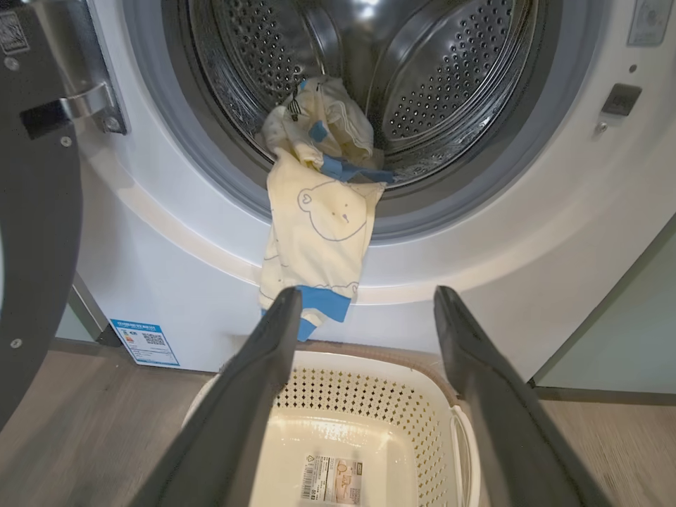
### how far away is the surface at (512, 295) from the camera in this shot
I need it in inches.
14.4 inches

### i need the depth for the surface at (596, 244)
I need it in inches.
12.0 inches

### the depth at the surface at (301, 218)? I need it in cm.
33.6 centimetres

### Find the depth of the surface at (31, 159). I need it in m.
0.236 metres

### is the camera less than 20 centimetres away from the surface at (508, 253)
no

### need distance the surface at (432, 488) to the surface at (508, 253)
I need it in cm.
30.5 centimetres

